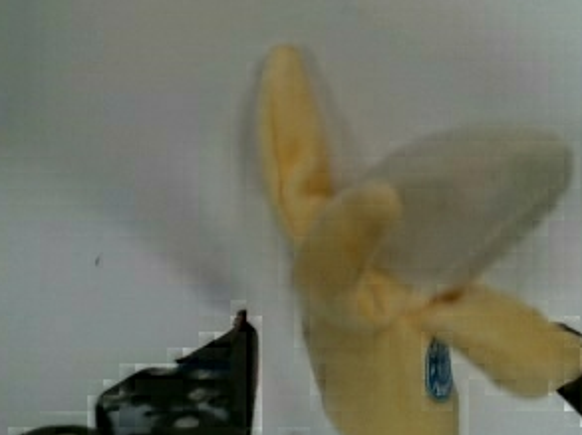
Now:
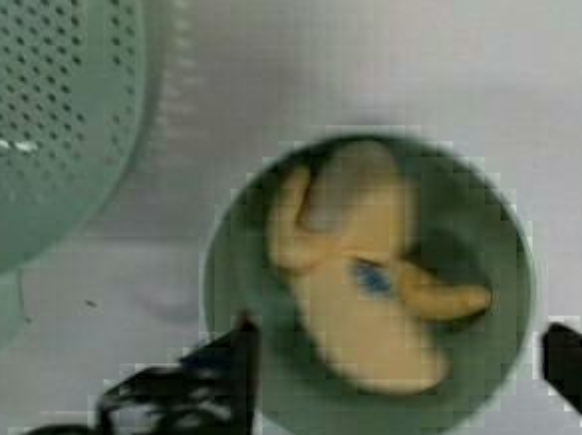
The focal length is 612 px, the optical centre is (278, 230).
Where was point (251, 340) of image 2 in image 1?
on the gripper
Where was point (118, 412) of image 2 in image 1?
on the gripper
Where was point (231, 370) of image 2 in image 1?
on the gripper
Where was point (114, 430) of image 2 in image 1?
on the gripper
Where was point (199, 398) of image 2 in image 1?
on the gripper
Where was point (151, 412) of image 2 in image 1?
on the gripper
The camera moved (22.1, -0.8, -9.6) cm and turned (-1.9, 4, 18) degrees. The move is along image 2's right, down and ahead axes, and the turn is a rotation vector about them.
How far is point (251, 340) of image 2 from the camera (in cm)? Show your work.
In image 1: it moves with the camera, so can't triangulate
Estimated depth ≈ 14.1 cm
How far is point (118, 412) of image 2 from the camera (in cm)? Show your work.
In image 1: it moves with the camera, so can't triangulate
Estimated depth ≈ 10.5 cm
